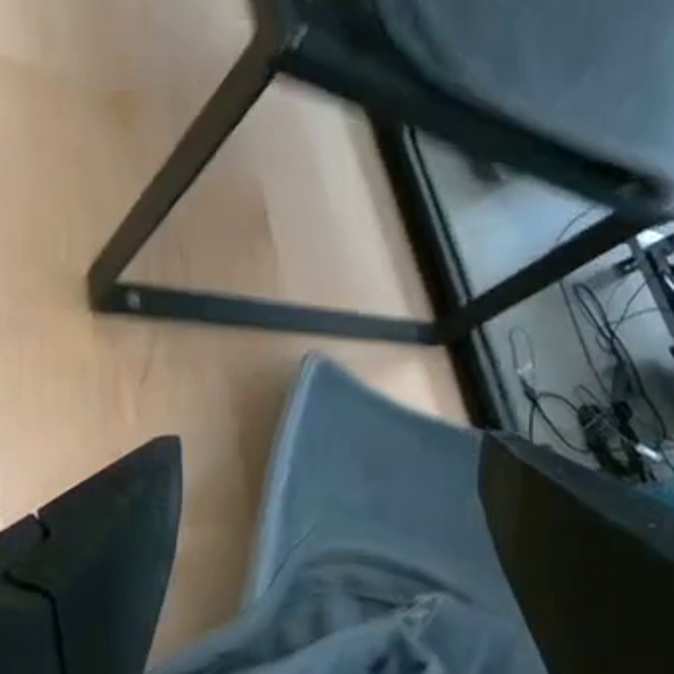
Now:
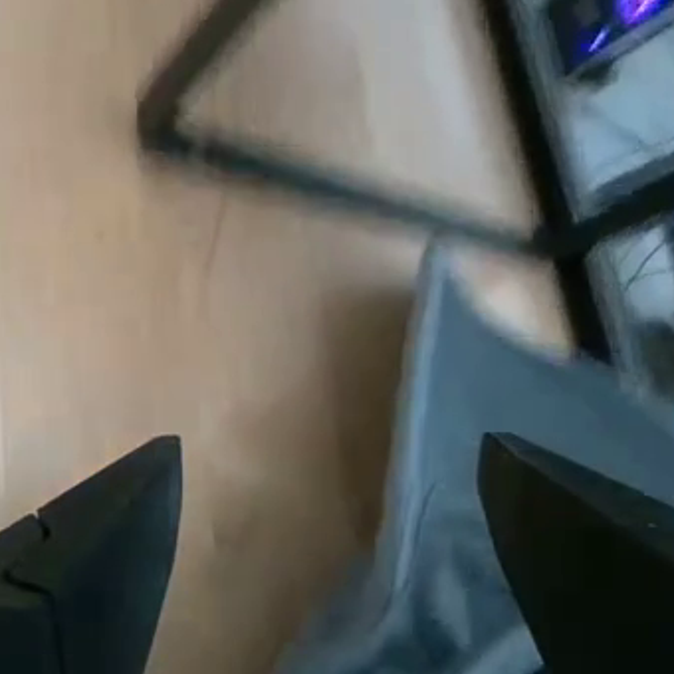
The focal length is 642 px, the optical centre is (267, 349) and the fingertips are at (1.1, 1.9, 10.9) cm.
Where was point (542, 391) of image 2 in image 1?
[422, 455]
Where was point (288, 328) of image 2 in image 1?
[207, 421]
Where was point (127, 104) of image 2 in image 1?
[82, 275]
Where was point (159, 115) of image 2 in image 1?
[104, 282]
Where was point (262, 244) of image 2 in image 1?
[186, 361]
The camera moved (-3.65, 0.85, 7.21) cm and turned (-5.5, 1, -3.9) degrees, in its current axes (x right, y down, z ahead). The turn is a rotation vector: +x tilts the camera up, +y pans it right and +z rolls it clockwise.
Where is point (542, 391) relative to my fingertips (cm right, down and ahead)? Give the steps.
Match in image 1: (422, 455)
Lens distortion: small
With the camera's turn undone = (422, 455) rotated by (5.5, -1, 3.9) degrees = (403, 402)
Shift in x = 403 − 542 = -139 px
Pixels from centre = 403 − 267 = 136 px
Depth = (focal length × move right − pixels from centre × move ahead) ÷ shift = (642 × (-3.65) − 136 × 7.21) ÷ (-139) = (-2343.3 − 980.56) ÷ (-139) = -3323.86 ÷ (-139) = 23.9 cm
Right of the camera = (x − centre x) × depth ÷ focal length = (542 − 267) × 23.9 ÷ 642 = 10.2 cm
Down from the camera = (y − centre y) × depth ÷ focal length = (391 − 349) × 23.9 ÷ 642 = 1.6 cm
Offset = (right, down, depth) − fingertips = (10.2, 1.6, 23.9) − (1.1, 1.9, 10.9) = (9.1, -0.3, 13.0) cm
Would the fingertips close on that exact spot? no
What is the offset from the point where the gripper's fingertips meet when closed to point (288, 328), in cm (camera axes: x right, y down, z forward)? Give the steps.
Match in image 1: (207, 421)
Lens distortion: small
With the camera's turn undone = (207, 421) rotated by (5.5, -1, 3.9) degrees = (193, 355)
Shift in x = 193 − 288 = -95 px
Pixels from centre = 193 − 267 = -74 px
Depth = (focal length × move right − pixels from centre × move ahead) ÷ shift = (642 × (-3.65) − (-74) × 7.21) ÷ (-95) = (-2343.3 − (-533.54)) ÷ (-95) = -1809.76 ÷ (-95) = 19.1 cm
Right of the camera = (x − centre x) × depth ÷ focal length = (288 − 267) × 19.1 ÷ 642 = 0.6 cm
Down from the camera = (y − centre y) × depth ÷ focal length = (328 − 349) × 19.1 ÷ 642 = -0.6 cm
Offset = (right, down, depth) − fingertips = (0.6, -0.6, 19.1) − (1.1, 1.9, 10.9) = (-0.5, -2.5, 8.2) cm
Would the fingertips close on that exact spot? no
